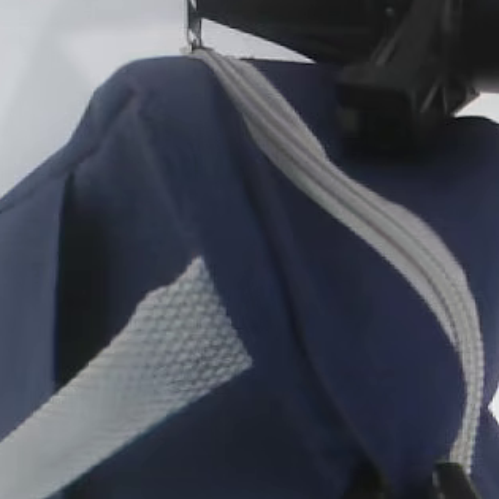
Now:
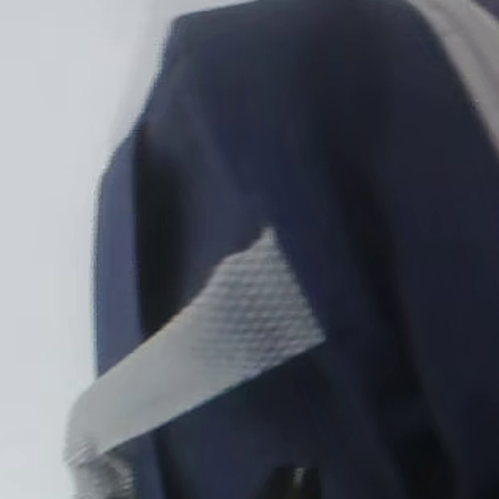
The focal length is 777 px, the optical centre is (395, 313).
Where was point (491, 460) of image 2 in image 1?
moved
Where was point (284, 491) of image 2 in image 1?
on the gripper
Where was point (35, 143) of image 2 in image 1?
out of view
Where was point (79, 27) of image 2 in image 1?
out of view
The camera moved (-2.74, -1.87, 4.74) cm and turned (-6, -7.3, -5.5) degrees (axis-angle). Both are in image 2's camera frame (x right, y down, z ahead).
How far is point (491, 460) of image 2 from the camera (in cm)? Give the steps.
In image 1: it moved, so can't triangulate
Estimated depth ≈ 12.2 cm
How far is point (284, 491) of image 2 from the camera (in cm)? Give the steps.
In image 1: it moves with the camera, so can't triangulate
Estimated depth ≈ 10.4 cm
